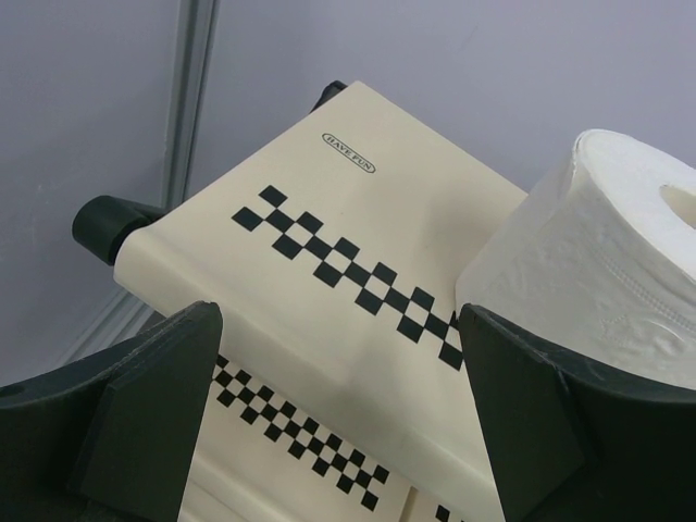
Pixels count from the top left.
> gripper pushed 8.5 millimetres where it points... still short of the bare white roll? (yes/no)
yes
> In which lateral direction, left or right, does the bare white roll sit relative to the gripper?
right
